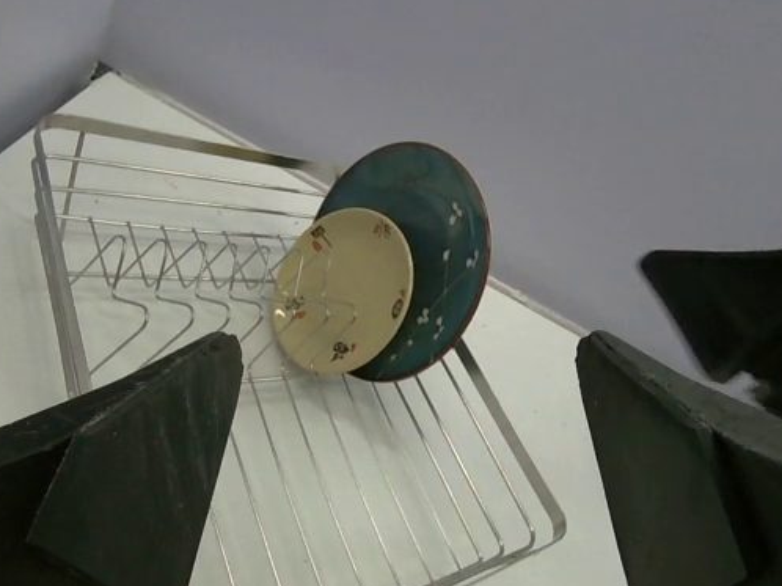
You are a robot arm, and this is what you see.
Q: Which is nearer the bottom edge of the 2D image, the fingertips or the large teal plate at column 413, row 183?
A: the fingertips
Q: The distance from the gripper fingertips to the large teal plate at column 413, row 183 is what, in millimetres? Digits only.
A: 395
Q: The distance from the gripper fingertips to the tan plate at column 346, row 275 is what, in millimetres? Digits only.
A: 407
